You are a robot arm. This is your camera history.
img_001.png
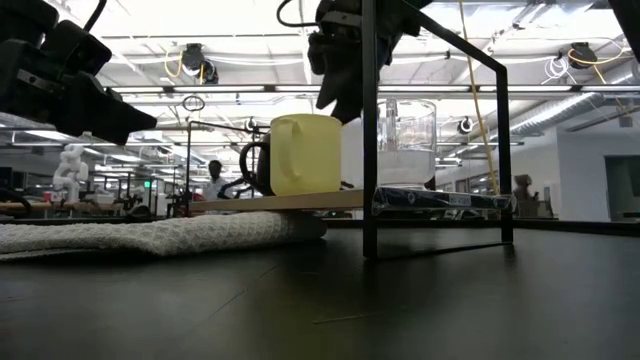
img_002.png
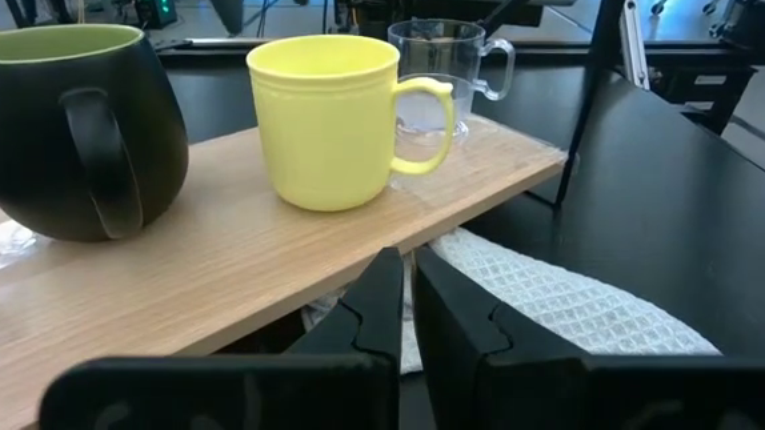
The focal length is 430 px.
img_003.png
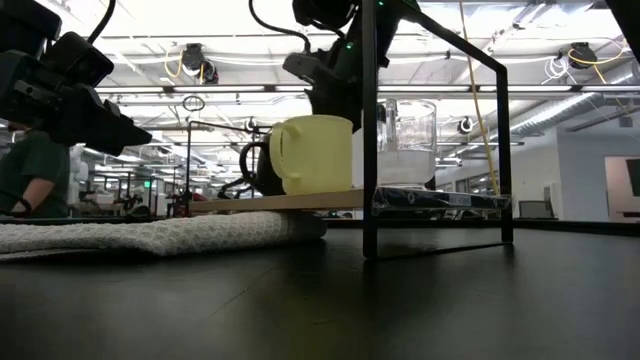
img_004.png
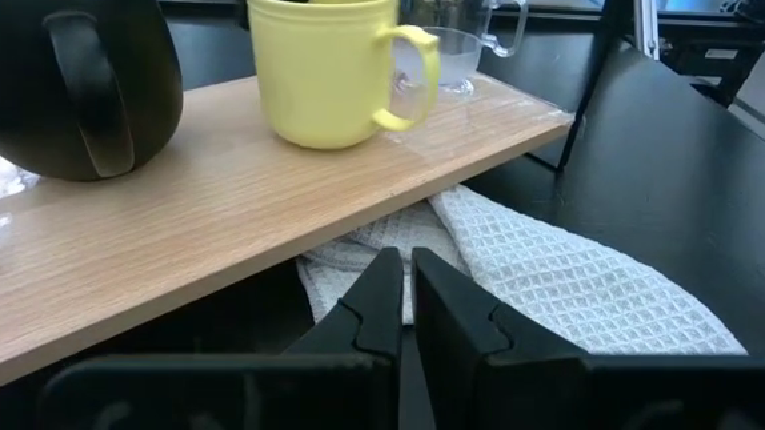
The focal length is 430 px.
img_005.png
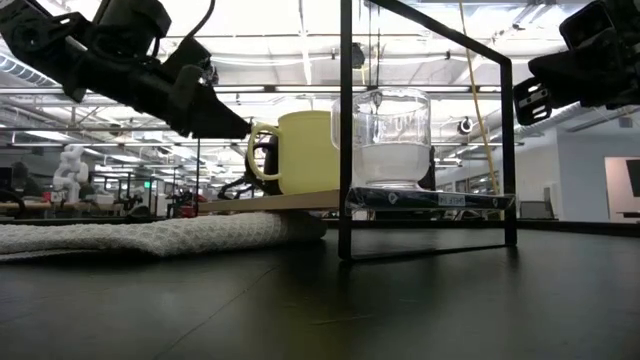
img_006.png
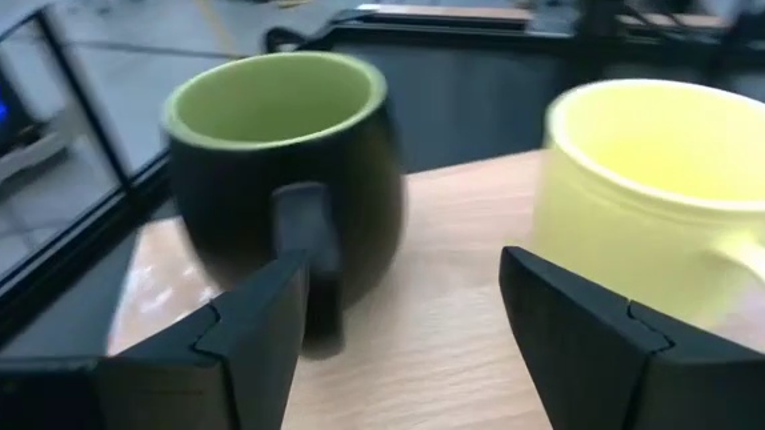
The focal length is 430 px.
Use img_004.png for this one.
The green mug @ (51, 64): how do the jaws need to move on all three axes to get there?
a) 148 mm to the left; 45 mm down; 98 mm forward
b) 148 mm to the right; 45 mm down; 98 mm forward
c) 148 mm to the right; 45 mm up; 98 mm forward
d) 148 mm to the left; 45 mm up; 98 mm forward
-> d) 148 mm to the left; 45 mm up; 98 mm forward
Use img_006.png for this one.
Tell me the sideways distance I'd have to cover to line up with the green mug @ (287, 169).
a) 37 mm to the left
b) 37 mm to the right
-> a) 37 mm to the left
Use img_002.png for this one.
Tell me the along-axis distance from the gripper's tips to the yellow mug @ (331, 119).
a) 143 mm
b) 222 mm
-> a) 143 mm
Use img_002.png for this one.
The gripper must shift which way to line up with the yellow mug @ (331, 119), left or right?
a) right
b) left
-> b) left
